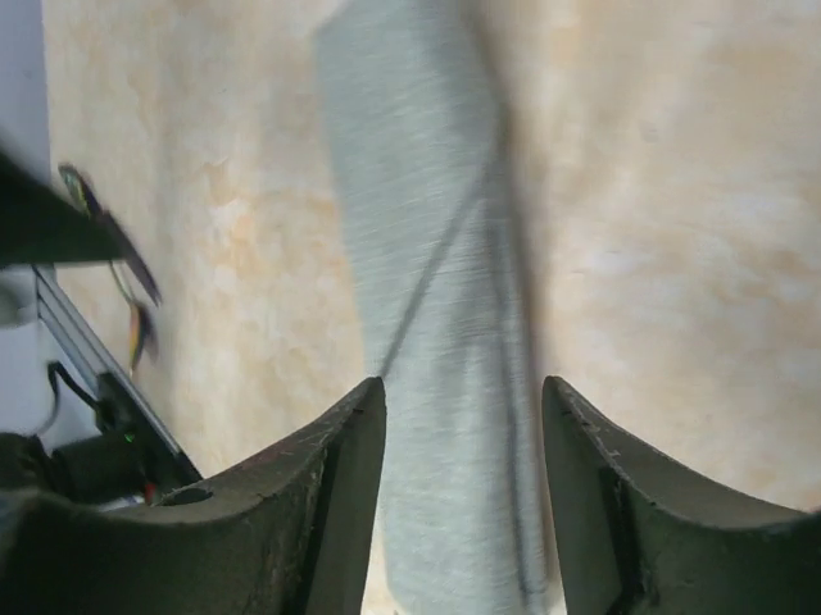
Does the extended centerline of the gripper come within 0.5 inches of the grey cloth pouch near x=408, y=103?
No
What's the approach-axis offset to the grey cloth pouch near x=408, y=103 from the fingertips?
0.103 meters in the pointing direction.
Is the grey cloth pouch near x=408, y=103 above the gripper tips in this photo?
Yes.
